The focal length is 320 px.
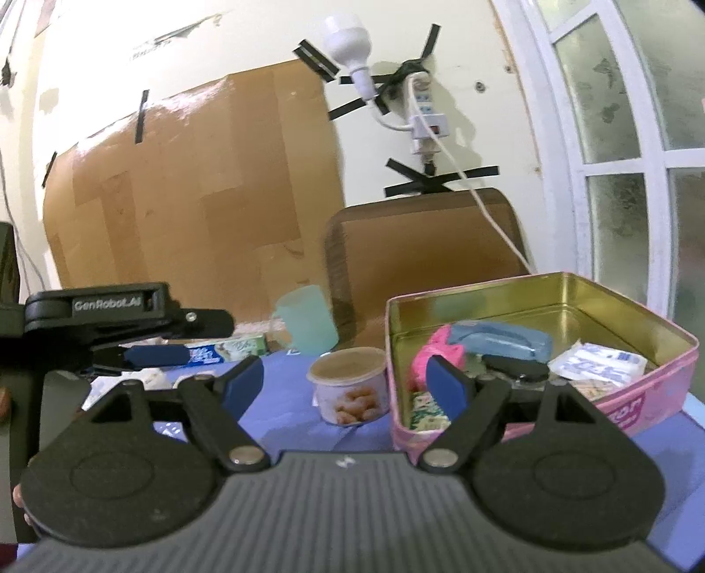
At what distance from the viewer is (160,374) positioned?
0.427 metres

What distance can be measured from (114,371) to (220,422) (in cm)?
19.4

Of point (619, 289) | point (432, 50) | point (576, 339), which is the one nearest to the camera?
point (576, 339)

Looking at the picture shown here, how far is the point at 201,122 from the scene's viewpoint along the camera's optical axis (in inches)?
21.82

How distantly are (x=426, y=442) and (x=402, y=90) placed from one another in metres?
0.550

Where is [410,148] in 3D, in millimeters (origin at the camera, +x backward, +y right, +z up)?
(-563, 129, 247)

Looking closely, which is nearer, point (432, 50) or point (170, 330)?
point (170, 330)

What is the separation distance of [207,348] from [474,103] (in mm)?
694

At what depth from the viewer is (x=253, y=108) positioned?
0.547 metres

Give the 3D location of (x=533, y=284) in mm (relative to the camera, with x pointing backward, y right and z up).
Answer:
(-452, 301, -4)

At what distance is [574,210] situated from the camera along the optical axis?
1.709ft

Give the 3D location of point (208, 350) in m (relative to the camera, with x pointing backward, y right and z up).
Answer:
(-0.557, -0.241, -0.124)

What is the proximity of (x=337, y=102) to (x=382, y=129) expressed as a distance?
3.90 inches

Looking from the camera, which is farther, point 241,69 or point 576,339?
point 241,69

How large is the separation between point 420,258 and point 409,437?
407mm

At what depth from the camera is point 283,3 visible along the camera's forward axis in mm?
506

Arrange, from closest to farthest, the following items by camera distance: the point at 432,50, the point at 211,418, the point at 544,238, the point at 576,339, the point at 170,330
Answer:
the point at 211,418
the point at 170,330
the point at 576,339
the point at 432,50
the point at 544,238

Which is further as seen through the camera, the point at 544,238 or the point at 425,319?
the point at 544,238

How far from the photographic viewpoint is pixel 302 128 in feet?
1.818

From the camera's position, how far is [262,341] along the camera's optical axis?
0.562 meters

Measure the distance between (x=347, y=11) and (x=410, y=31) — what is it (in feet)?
0.449

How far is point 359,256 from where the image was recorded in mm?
575

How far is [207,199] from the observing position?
1.925 feet
